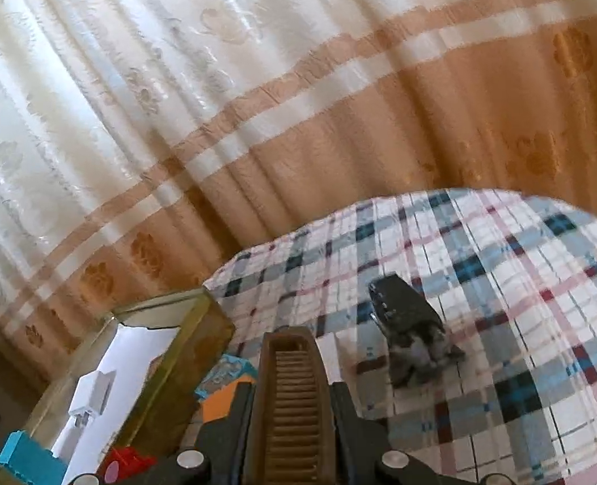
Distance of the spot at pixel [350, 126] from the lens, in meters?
The spot at pixel [350, 126] sits about 0.395 m away.

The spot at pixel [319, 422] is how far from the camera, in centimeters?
The spot at pixel [319, 422] sits about 8.8 cm away.

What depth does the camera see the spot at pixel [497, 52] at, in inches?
Depth: 14.8 in.

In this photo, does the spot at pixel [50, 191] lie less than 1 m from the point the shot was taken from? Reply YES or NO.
YES

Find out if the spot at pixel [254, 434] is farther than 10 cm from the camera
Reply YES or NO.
NO

